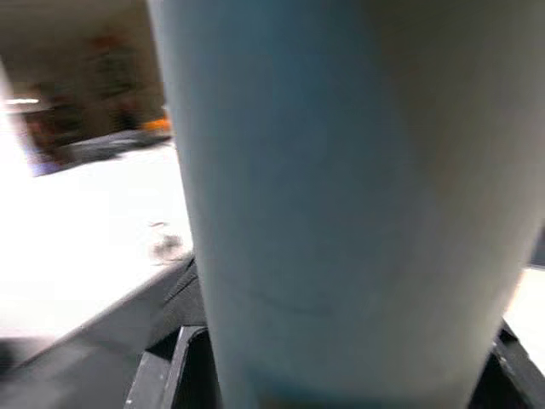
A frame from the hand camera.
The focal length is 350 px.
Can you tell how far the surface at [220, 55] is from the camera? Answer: The surface at [220, 55] sits about 40 mm away.
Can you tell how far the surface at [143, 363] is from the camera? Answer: The surface at [143, 363] sits about 65 mm away.
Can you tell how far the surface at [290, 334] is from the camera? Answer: The surface at [290, 334] sits about 52 mm away.
